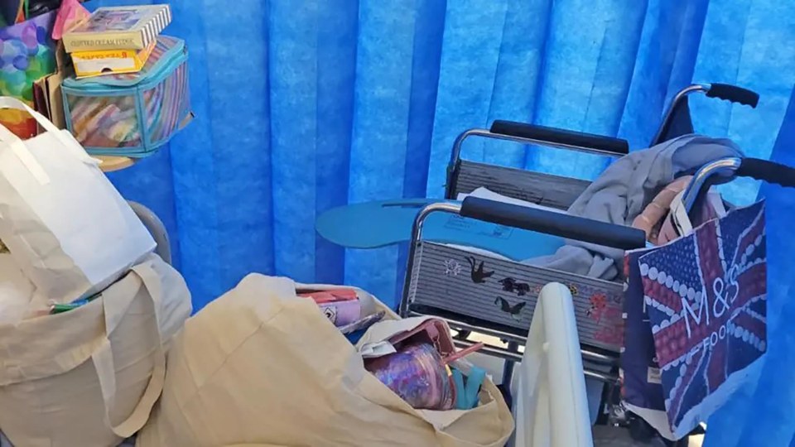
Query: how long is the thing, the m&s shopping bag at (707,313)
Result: 0.39 m
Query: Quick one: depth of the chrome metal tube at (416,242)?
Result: 2.15 m
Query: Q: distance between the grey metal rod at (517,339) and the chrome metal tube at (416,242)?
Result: 0.26 m
